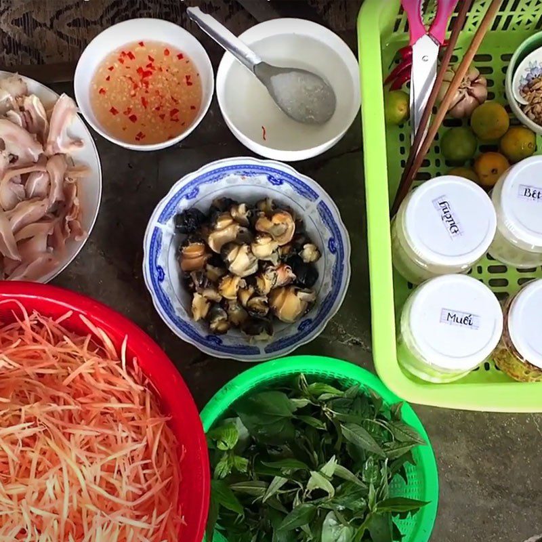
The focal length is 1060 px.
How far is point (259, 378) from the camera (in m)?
0.83
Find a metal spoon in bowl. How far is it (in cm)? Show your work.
Position in the image: (274, 78)
Edges: (186, 10), (331, 116)
Size in pixels = √((331 − 186)² + (116 − 10)²) = 180 px
Physical size ≈ 15.4 cm
Distance from the camera = focal length × physical size / size in pixels = 1060 × 15.4 / 180 = 90.7 cm
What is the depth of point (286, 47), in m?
0.92
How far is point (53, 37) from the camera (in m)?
0.97
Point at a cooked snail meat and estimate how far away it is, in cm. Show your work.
Position in the image: (290, 303)
Edges: (269, 306), (315, 298)
Size in pixels = √((315 − 269)² + (306 − 298)²) = 47 px
Physical size ≈ 3.8 cm
Distance from the camera = focal length × physical size / size in pixels = 1060 × 3.8 / 47 = 85.7 cm
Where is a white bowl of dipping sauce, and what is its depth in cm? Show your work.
Position in the image: (261, 106)
Edges: (244, 145), (332, 32)
Size in pixels = √((332 − 244)² + (145 − 32)²) = 143 px
Physical size ≈ 12.3 cm
Distance from the camera = focal length × physical size / size in pixels = 1060 × 12.3 / 143 = 91.2 cm
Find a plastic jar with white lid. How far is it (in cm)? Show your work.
Position in the image: (442, 229)
Edges: (397, 269), (482, 190)
Size in pixels = √((482 − 397)² + (269 − 190)²) = 116 px
Physical size ≈ 8.6 cm
Distance from the camera = focal length × physical size / size in pixels = 1060 × 8.6 / 116 = 78.6 cm
